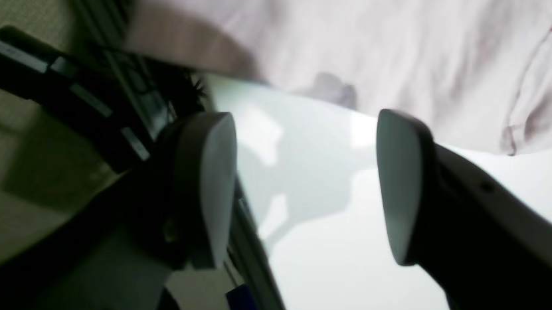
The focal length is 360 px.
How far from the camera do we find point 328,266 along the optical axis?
20.1 cm

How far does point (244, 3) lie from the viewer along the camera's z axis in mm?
117

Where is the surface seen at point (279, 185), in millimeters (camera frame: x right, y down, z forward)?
(2, 13, 160)

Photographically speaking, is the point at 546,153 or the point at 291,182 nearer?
the point at 291,182

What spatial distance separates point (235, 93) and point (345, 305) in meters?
0.159

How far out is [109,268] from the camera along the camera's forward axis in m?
0.067

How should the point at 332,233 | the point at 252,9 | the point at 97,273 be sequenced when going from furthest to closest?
the point at 332,233 → the point at 252,9 → the point at 97,273

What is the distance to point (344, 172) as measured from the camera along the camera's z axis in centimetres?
17.0

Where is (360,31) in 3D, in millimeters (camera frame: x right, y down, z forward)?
(33, -48, 137)

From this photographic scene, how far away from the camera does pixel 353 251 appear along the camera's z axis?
0.203 meters

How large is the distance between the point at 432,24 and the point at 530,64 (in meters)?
0.074

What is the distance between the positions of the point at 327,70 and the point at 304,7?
1.03 inches

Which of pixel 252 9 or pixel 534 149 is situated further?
pixel 534 149

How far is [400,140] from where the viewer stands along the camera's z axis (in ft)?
0.299

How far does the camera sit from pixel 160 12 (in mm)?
109

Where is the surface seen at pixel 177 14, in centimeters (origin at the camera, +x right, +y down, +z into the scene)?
(-3.0, -4.3, 11.1)

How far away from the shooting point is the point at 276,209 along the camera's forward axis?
0.548ft

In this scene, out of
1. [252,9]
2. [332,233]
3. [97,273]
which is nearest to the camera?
[97,273]

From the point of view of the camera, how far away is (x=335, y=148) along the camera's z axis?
161mm

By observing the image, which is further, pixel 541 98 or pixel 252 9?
pixel 541 98

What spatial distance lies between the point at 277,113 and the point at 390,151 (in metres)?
0.057

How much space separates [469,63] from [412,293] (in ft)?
0.549

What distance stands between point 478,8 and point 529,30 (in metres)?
0.037
